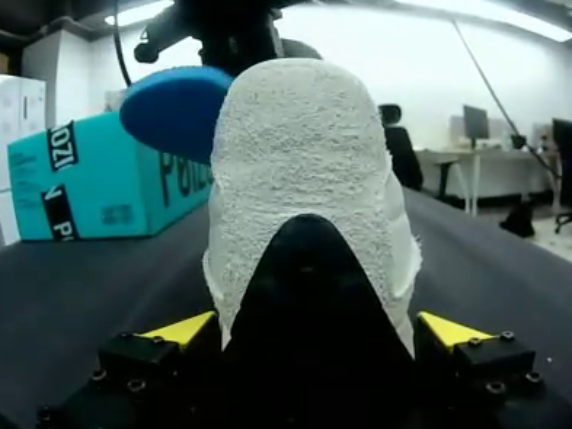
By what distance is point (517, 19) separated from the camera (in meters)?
2.373

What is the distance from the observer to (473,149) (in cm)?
261.6

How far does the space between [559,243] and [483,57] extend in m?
2.444

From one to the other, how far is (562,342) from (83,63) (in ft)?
14.300

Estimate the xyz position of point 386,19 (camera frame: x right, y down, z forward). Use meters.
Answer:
(1.077, -2.200, 2.819)

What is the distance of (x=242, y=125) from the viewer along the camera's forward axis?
0.327 feet

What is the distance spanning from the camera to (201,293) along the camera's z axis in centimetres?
20.7

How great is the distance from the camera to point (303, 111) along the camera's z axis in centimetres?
9.7

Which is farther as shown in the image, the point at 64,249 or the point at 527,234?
the point at 527,234

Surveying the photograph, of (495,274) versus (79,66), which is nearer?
(495,274)

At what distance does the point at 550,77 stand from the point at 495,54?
1.098 metres

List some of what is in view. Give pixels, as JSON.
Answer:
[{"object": "insole", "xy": [172, 109]}]

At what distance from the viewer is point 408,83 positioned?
297.9cm

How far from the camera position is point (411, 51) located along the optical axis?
2.891 metres

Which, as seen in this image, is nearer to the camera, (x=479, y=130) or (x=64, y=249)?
(x=64, y=249)

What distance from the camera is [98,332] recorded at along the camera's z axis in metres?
0.154

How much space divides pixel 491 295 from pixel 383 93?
3295 mm

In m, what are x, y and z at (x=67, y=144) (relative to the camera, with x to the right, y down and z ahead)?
(-0.293, -0.089, 0.325)
